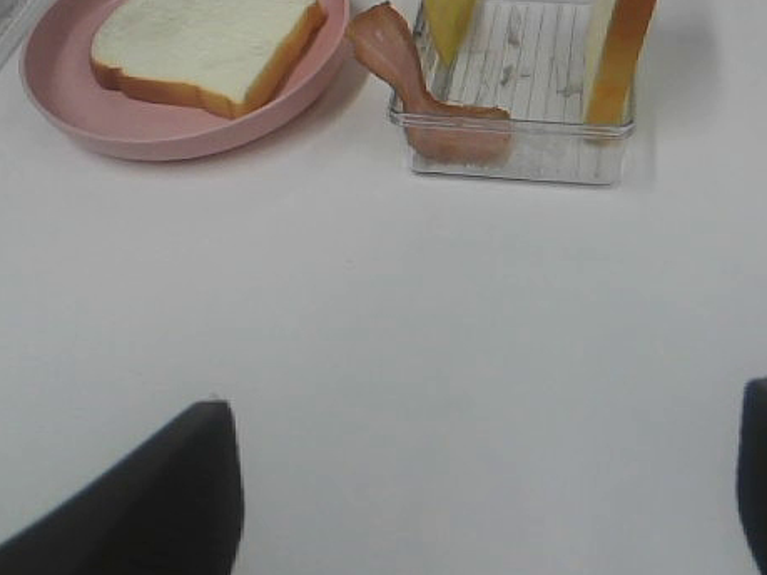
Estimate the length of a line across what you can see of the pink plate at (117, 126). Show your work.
True span ≈ 20.0 cm
Edges: (29, 95), (349, 3)
Apparent span = √((349 - 29)² + (95 - 3)²) = 333 px
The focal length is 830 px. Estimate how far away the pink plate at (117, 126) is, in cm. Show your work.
Distance = focal length · true span / apparent span = 830 · 20.0 / 333 = 49.8 cm
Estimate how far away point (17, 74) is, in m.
0.55
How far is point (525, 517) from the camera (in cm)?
35.1
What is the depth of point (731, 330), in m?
0.41
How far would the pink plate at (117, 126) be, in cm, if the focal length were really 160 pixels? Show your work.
Distance = focal length · true span / apparent span = 160 · 20.0 / 333 = 9.6 cm
